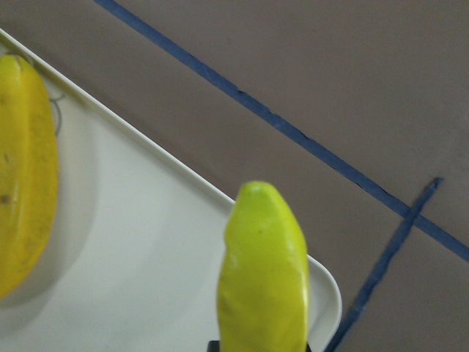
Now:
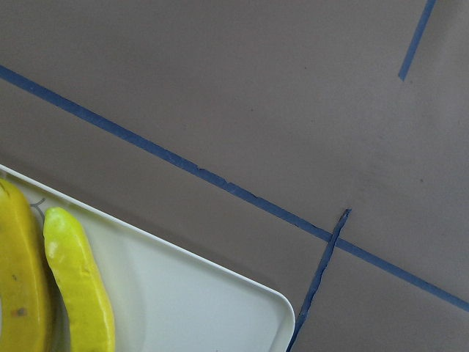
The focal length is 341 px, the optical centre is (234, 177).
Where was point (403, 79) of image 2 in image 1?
out of view
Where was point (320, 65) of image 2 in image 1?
out of view
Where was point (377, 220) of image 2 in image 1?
out of view
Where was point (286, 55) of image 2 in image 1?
out of view
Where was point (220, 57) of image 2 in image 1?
out of view
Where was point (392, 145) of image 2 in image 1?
out of view
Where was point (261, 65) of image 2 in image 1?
out of view
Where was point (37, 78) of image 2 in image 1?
out of view
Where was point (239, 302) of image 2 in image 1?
hidden
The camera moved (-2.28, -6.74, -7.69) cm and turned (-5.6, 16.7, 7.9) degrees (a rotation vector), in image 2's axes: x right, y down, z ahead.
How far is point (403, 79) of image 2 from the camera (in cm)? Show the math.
Same point in image 1: out of view, so can't triangulate
Depth by eye ≈ 39.9 cm
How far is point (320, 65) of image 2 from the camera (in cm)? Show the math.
Same point in image 1: out of view, so can't triangulate
Depth by eye ≈ 37.1 cm
